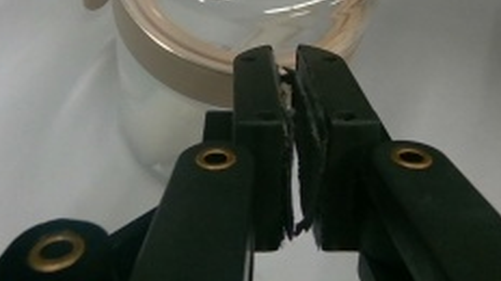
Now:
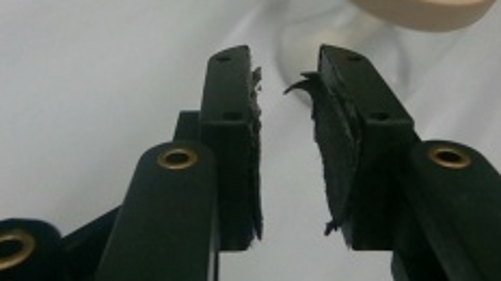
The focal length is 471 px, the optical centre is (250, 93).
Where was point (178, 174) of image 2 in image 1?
on the gripper
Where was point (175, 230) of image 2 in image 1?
on the gripper
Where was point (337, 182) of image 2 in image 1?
on the gripper
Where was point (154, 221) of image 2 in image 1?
on the gripper
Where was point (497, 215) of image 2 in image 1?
on the gripper
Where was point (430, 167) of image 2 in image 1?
on the gripper
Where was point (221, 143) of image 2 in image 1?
on the gripper
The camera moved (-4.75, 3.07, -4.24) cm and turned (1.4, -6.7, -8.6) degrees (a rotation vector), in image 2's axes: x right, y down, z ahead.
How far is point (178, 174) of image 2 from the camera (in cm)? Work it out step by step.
Match in image 1: it moves with the camera, so can't triangulate
Estimated depth ≈ 7.3 cm
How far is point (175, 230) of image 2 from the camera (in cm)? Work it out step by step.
Match in image 1: it moves with the camera, so can't triangulate
Estimated depth ≈ 6.1 cm
